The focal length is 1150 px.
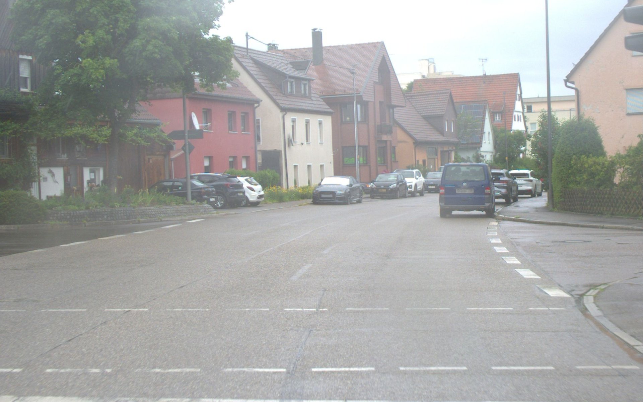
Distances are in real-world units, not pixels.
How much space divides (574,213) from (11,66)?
20.6m

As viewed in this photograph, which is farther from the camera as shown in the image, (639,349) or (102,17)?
(102,17)

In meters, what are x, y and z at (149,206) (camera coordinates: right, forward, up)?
(-5.73, 38.72, -0.31)

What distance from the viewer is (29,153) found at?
42459mm

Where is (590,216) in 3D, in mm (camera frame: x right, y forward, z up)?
(8566, 36250, -626)

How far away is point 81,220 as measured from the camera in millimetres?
35596

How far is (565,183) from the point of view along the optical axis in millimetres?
40316

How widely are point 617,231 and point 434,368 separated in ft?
74.7

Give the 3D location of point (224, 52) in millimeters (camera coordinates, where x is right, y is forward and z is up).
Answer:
(-3299, 39899, 5002)

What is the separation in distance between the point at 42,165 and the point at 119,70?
7.39 m

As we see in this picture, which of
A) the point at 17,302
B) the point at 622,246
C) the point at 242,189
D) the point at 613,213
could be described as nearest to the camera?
the point at 17,302

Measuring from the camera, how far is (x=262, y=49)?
2806 inches

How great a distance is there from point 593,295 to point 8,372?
8.61 metres

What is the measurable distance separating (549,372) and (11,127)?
34.1 m

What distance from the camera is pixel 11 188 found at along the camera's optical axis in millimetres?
41482

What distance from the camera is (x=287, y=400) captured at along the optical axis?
7.99 m

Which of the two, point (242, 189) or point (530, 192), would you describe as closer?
point (242, 189)

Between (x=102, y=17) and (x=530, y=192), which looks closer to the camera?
(x=102, y=17)

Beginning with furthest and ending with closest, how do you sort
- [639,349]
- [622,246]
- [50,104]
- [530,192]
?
[530,192] > [50,104] > [622,246] > [639,349]

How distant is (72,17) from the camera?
122ft

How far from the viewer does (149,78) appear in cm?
3953

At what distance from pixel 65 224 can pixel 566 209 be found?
57.5ft

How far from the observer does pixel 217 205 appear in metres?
42.3
